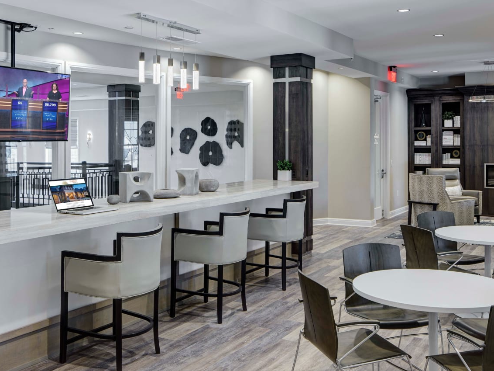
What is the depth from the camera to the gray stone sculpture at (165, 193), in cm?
465.6
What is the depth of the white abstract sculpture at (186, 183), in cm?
499.2
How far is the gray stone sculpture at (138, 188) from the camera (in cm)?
433.2
